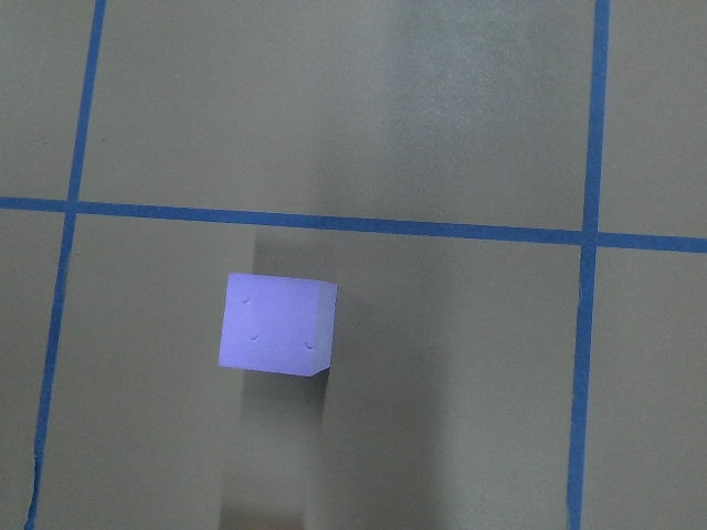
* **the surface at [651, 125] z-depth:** 35.4 centimetres
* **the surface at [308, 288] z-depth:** 32.0 centimetres
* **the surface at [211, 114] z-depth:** 40.7 centimetres
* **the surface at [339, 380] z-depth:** 37.3 centimetres
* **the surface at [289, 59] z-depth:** 40.1 centimetres
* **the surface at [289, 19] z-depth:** 40.3 centimetres
